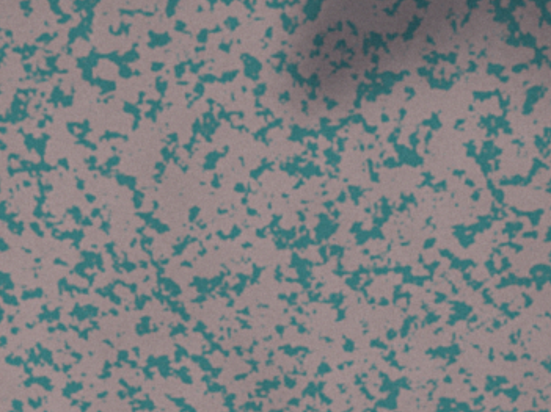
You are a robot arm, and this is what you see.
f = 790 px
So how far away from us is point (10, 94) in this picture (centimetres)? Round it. The depth is 15 cm.
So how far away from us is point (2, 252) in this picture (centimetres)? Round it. The depth is 16 cm.
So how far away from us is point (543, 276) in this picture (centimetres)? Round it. The depth is 16 cm.
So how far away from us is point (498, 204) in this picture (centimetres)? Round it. The depth is 16 cm.
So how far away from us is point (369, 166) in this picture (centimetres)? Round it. The depth is 15 cm.
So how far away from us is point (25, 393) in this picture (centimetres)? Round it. The depth is 17 cm.
